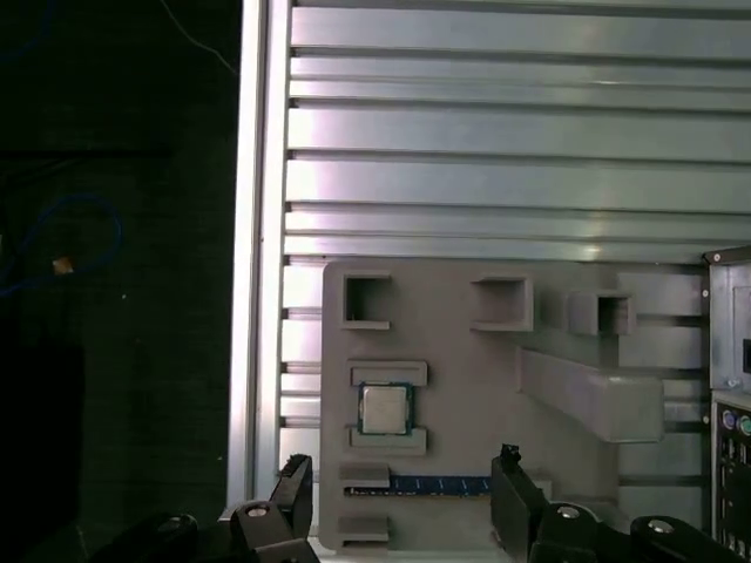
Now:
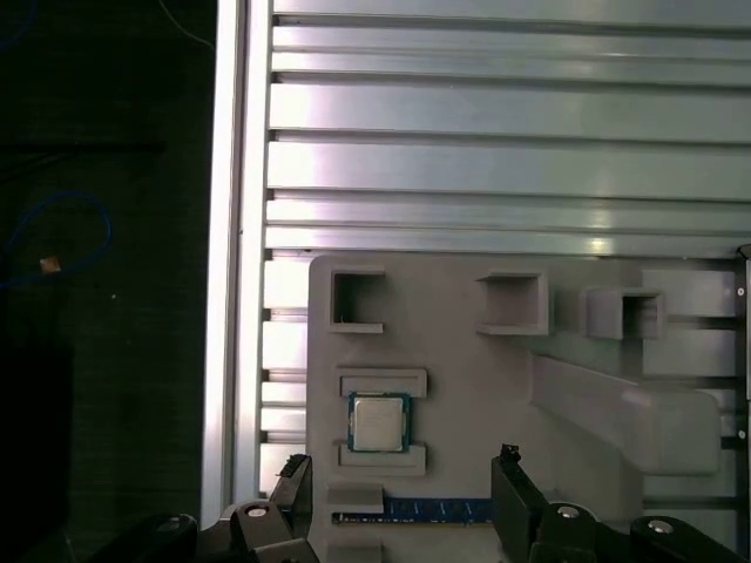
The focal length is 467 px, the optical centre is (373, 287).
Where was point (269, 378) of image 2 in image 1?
[287, 370]
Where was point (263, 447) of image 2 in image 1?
[282, 431]
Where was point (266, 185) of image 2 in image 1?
[285, 199]
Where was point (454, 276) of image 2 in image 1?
[452, 279]
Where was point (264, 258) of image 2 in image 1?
[283, 264]
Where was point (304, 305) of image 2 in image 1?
[318, 305]
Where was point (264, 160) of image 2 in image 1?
[283, 176]
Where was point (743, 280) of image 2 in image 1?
[707, 283]
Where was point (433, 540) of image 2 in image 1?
[433, 512]
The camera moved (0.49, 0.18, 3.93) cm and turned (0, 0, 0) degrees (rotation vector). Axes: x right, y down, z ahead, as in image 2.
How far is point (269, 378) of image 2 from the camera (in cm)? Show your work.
Same point in image 1: (287, 370)
Lens distortion: small
With the camera's turn undone = (287, 370) rotated by (0, 0, 0) degrees = (287, 370)
Disparity in x = 287 - 269 = 18 px
Pixels from centre = 287 - 373 = -86 px
Depth = (focal length × move right - pixels from centre × move ahead) / disparity = (467 × 0.49 - (-86) × 3.93) / 18 = (228.83 - (-337.98)) / 18 = 566.81 / 18 = 31.5 cm
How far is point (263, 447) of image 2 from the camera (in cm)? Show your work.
Same point in image 1: (282, 431)
Lens distortion: small
With the camera's turn undone = (282, 431) rotated by (0, 0, 0) degrees = (282, 431)
Disparity in x = 282 - 263 = 19 px
Pixels from centre = 282 - 373 = -91 px
Depth = (focal length × move right - pixels from centre × move ahead) / disparity = (467 × 0.49 - (-91) × 3.93) / 19 = (228.83 - (-357.63)) / 19 = 586.46 / 19 = 30.9 cm
